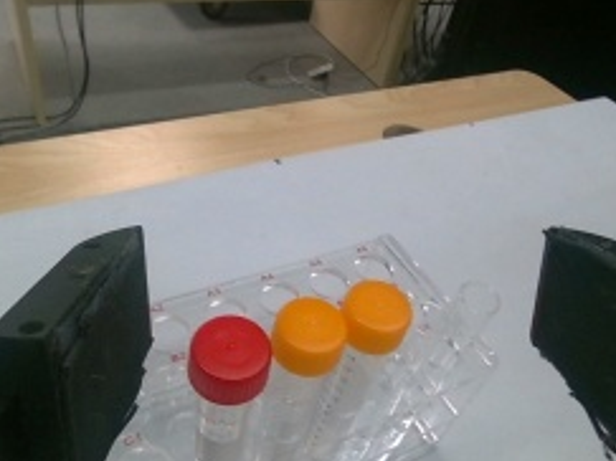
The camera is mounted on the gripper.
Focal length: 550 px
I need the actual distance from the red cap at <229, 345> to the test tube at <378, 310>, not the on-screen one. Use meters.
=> Approximately 0.048 m.
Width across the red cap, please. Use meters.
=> About 0.020 m.
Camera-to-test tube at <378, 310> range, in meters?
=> The test tube at <378, 310> sits about 0.161 m away.
